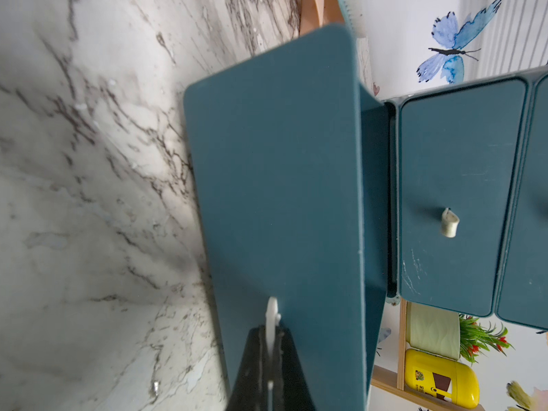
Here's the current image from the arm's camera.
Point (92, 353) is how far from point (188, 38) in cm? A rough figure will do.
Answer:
about 13 cm
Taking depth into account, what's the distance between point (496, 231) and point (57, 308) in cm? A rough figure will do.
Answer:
about 25 cm
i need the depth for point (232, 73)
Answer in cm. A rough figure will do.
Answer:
about 8 cm
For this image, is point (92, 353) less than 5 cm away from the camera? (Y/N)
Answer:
N
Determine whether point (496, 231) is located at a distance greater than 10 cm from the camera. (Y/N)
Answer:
Y
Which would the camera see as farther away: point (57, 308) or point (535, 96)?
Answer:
point (535, 96)
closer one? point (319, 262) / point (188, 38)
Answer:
point (319, 262)
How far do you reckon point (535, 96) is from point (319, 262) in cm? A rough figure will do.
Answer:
about 18 cm
